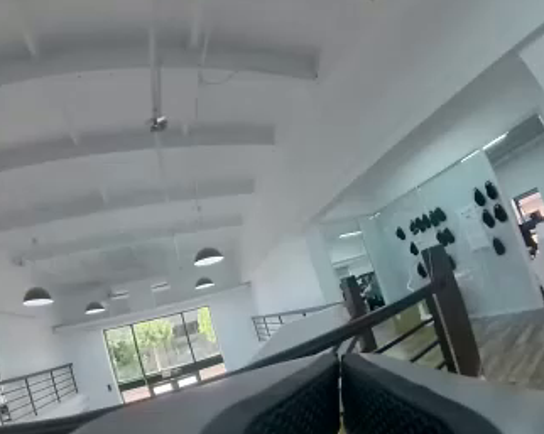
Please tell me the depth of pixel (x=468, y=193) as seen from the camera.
Around 2.809 m.

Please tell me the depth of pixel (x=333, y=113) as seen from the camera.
Around 2.553 m.

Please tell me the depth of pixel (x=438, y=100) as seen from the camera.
Around 1.415 m.

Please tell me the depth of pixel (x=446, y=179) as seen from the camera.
Around 3.108 m.

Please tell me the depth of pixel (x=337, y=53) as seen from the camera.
Around 2.360 m.

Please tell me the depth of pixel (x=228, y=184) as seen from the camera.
Around 5.019 m.

